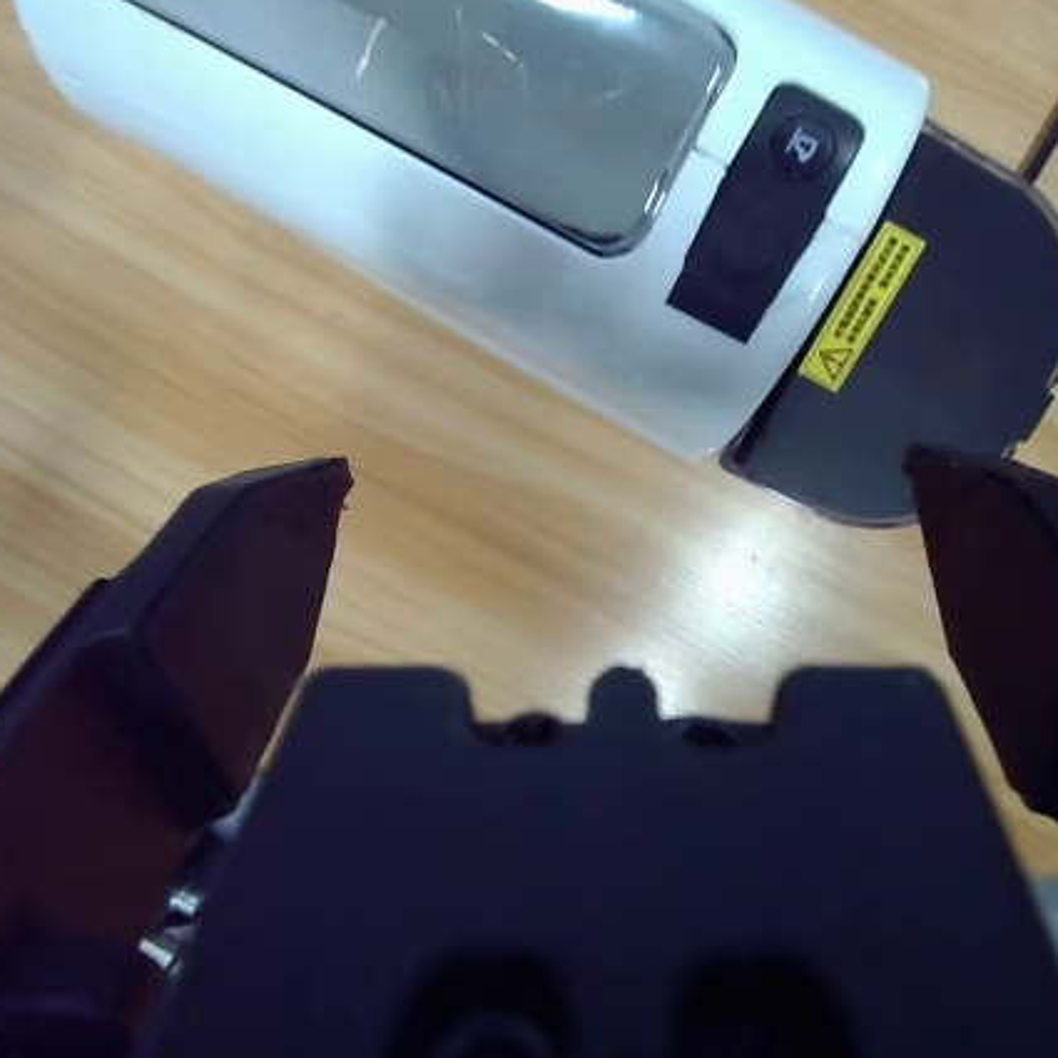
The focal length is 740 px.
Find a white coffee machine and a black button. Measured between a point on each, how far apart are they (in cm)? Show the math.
White coffee machine: at (429, 170), depth: about 15.4 cm
Black button: at (802, 145), depth: about 14.4 cm
Difference across the image: about 7.5 cm
Depth difference = 15.4 - 14.4 = 1.0 cm
Distance = sqrt(difference across the image^2 + depth difference^2) = sqrt(7.5^2 + 1.0^2) = 7.6 cm
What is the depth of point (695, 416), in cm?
17.8
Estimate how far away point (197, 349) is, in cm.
37.4
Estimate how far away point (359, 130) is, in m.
0.153
